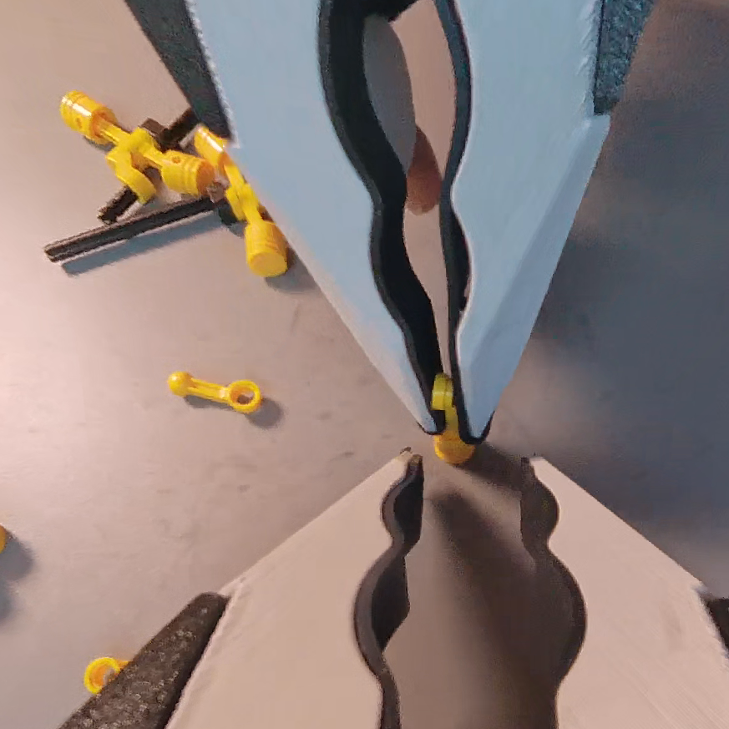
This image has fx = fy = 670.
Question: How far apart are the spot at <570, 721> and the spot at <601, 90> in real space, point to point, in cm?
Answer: around 8.9 centimetres

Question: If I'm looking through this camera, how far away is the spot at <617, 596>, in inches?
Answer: around 3.4 inches

